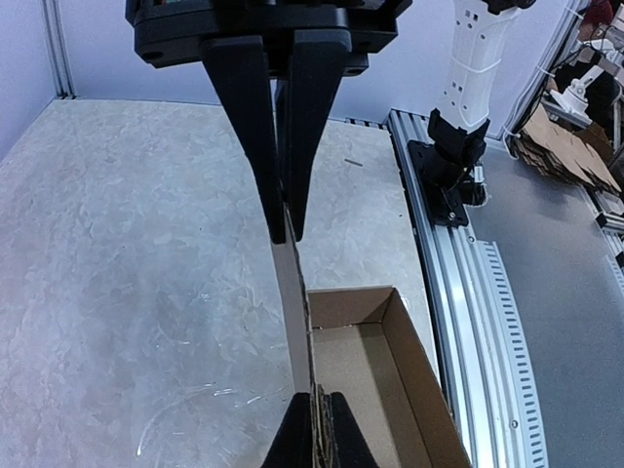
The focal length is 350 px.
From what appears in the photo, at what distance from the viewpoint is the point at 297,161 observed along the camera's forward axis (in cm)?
11.9

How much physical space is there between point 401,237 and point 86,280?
0.414 m

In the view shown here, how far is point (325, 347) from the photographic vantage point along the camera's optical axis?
0.327 metres

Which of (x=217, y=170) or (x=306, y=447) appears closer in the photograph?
(x=306, y=447)

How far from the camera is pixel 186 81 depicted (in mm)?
627

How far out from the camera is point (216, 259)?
39.7 cm

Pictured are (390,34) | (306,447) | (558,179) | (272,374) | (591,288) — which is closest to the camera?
(306,447)

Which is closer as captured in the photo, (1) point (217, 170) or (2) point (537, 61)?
(1) point (217, 170)

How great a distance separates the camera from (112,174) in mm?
448

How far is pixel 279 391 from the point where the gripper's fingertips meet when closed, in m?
0.248

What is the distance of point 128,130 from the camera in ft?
1.681

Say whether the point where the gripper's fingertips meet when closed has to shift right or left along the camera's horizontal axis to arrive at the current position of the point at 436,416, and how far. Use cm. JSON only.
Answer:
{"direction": "right", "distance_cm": 10.3}

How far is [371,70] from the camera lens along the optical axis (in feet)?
2.051

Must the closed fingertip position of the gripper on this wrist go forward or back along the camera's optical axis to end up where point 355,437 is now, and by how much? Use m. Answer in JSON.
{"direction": "back", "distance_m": 0.026}

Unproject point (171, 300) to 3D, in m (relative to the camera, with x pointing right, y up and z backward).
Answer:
(-0.156, -0.073, -0.353)

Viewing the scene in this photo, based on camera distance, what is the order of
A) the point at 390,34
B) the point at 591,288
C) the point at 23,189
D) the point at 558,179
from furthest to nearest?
1. the point at 558,179
2. the point at 591,288
3. the point at 23,189
4. the point at 390,34

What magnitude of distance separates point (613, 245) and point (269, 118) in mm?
852

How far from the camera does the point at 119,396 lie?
27.6 centimetres

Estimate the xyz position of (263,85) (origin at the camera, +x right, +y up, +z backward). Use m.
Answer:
(-0.016, 0.048, -0.102)

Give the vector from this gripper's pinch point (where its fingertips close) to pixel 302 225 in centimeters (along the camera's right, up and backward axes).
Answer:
(-0.5, 5.4, -4.1)

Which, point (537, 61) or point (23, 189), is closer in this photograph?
point (23, 189)

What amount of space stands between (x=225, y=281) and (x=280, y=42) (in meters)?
0.316

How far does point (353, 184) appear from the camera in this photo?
1.707ft

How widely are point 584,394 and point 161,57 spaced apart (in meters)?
0.589

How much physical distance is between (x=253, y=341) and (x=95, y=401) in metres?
0.181

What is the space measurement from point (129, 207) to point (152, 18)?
38.8 centimetres

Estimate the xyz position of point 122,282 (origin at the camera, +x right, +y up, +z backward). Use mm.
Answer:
(-219, -55, -352)
